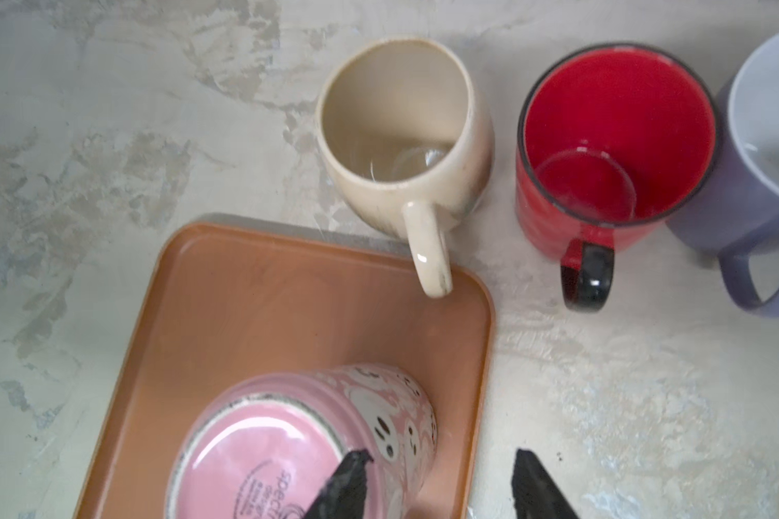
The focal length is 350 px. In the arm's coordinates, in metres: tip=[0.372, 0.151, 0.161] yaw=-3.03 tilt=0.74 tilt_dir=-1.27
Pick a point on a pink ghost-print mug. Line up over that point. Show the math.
Pink ghost-print mug: at (256, 471)
Going straight down, the gripper lands at: (472, 419)
Offset right in the picture: about -0.071 m
Offset up in the picture: about -0.006 m
Picture right, in the arm's axes = (cos(yaw), sin(yaw)) = (cos(-3.03), sin(-3.03)) = (-0.994, -0.111)
Picture up, in the arm's axes = (-sin(yaw), cos(yaw)) = (0.111, -0.994)
Move = offset right * picture right + offset up * picture up = -0.071 * (-0.994, -0.111) + (-0.006) * (0.111, -0.994) = (0.070, 0.014) m
Target = tip + move = (0.372, 0.151) + (0.070, 0.014) = (0.442, 0.165) m
Length of the move = sqrt(0.070^2 + 0.014^2) = 0.071 m
Lined up before moving (within 0.02 m)? 0.071 >= 0.02, so no
